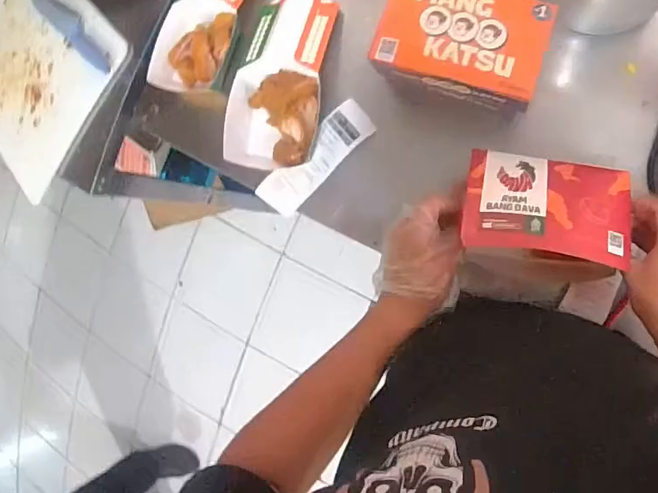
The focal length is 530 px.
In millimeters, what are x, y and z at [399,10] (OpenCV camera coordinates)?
(61, -242, 507)

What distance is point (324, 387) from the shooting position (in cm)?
48.3

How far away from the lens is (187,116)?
2.312ft

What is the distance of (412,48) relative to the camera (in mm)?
502

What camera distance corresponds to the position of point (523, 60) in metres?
0.475

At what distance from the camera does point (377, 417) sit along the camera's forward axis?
0.457 m

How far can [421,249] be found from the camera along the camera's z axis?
49.8cm

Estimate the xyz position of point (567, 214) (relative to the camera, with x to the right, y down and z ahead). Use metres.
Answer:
(0.231, -0.031, 0.478)

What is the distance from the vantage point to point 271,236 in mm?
1587

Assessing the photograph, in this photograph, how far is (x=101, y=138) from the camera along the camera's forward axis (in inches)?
30.12

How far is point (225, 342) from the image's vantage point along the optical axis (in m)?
1.702
